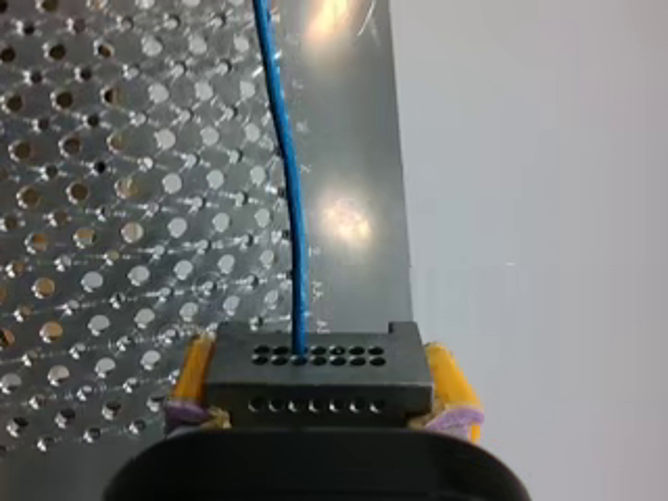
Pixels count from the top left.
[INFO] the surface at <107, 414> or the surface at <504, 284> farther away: the surface at <504, 284>
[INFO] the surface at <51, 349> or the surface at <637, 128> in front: the surface at <51, 349>
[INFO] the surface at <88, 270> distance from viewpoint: 10.8 inches
